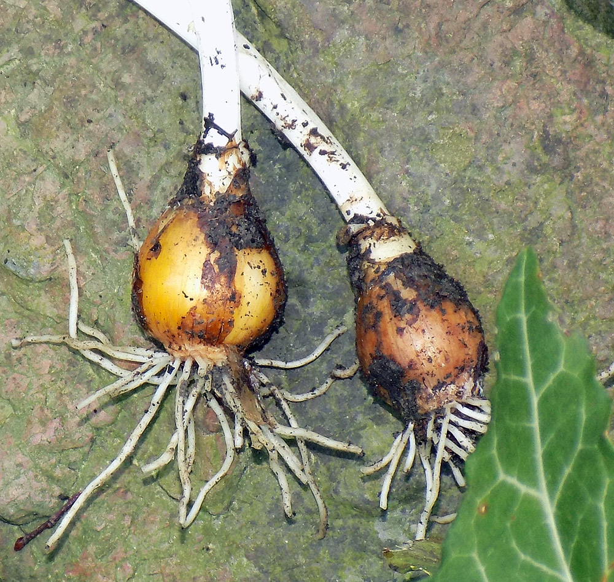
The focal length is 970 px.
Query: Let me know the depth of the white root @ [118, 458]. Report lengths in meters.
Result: 0.183
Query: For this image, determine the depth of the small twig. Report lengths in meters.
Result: 0.195
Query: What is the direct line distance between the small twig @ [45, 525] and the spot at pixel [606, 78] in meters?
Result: 0.142
